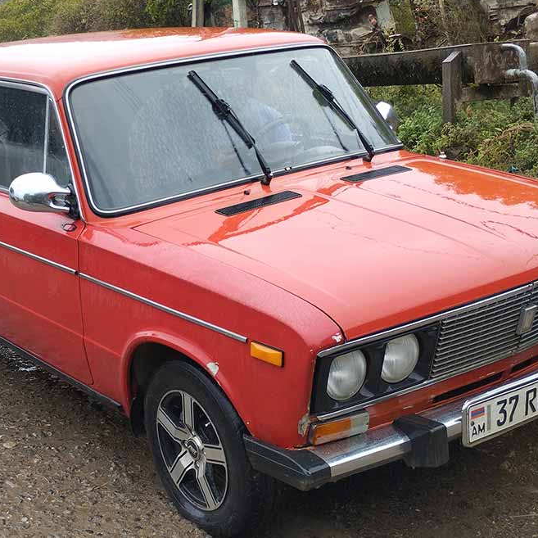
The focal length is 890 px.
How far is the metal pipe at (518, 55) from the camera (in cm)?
783.0
